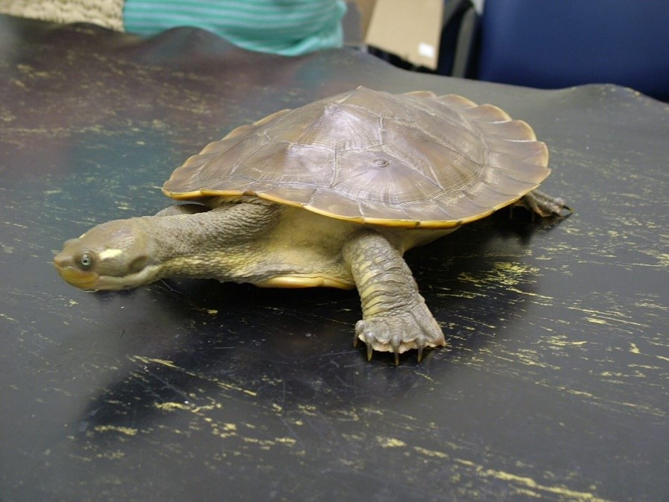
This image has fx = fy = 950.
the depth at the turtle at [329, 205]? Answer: 0.522m
